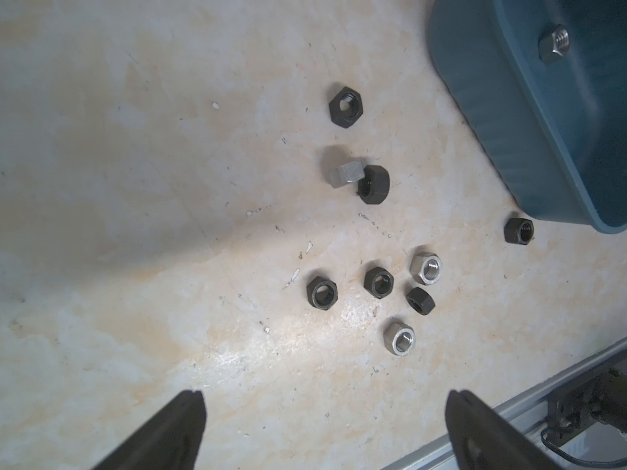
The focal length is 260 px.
Q1. The dark teal plastic storage box at [578, 123] is how far from the camera?
A1. 0.269 m

Q2. For the silver nut at [427, 263], what's the left/right correction for the gripper?
A2. 0.095 m to the right

Q3. The black nut at [346, 106] — how far ahead of the fingertips along the approach axis?
A3. 0.146 m

Q4. What is the remaining forward travel for the fingers to reach the silver nut at [427, 263]?
A4. 0.134 m

Q5. Does the hand's line of travel pass the black nut at [346, 106] at a distance of 0.043 m or less?
A5. nope

Q6. Say the move that gets the fingers lined up with the dark teal plastic storage box at [578, 123].
A6. 0.268 m to the right, 0.074 m up

